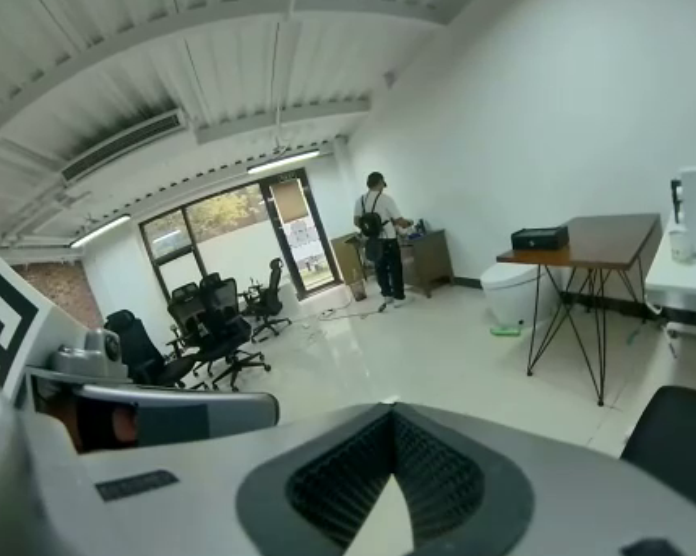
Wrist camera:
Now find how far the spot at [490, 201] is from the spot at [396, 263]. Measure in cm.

128.5 cm

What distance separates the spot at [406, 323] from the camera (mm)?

2380 mm

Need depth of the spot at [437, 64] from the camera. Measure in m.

1.869 m

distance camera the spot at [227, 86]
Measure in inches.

83.6 in

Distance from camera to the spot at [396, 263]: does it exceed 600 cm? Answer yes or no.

no

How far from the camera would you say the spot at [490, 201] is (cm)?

196.5 cm

